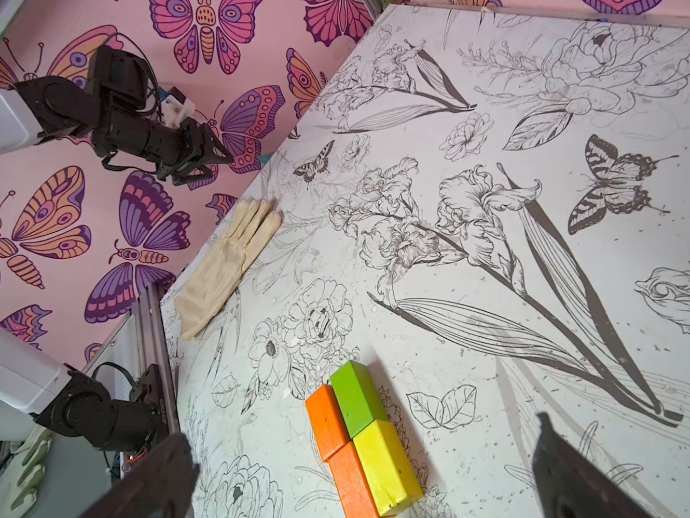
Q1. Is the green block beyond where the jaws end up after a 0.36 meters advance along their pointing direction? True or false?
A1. false

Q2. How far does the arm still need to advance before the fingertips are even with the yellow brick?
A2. Close to 0.115 meters.

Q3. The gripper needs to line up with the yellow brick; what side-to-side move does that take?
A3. That's 0.024 meters to the right.

